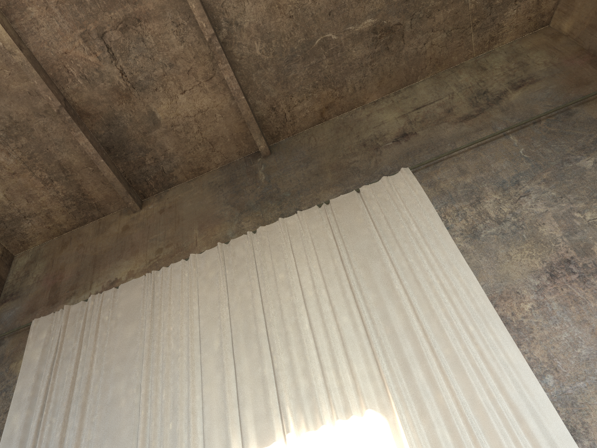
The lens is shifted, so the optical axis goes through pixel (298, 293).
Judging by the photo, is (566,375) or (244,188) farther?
(244,188)

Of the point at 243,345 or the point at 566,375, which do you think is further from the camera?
the point at 243,345

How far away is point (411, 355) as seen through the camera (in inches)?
257

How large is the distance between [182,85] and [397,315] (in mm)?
6545

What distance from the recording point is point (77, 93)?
391 inches

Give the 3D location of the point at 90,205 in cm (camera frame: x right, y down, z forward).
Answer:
(-474, -201, 1166)

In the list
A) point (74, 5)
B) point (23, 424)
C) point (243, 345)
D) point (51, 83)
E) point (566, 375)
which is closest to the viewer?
point (566, 375)

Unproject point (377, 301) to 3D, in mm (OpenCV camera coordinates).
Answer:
(1122, 121, 7280)

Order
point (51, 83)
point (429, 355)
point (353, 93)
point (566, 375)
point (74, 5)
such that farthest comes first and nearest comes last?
point (353, 93) > point (51, 83) > point (74, 5) > point (429, 355) > point (566, 375)

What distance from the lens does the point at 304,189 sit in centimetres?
988

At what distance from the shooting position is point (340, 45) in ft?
33.2

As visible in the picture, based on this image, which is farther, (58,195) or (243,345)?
(58,195)

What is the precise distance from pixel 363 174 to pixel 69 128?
5.78 meters

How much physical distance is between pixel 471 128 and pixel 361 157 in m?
2.05

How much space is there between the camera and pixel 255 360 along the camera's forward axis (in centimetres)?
739

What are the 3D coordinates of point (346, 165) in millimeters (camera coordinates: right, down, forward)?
(929, -2457, 9891)

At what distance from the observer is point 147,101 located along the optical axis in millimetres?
10258

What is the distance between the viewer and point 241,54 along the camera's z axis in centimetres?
993

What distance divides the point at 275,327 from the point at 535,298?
3.59m

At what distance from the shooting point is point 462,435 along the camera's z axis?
18.5 feet

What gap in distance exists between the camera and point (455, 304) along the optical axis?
22.2 ft

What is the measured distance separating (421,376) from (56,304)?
7587 mm

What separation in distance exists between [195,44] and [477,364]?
25.4 ft
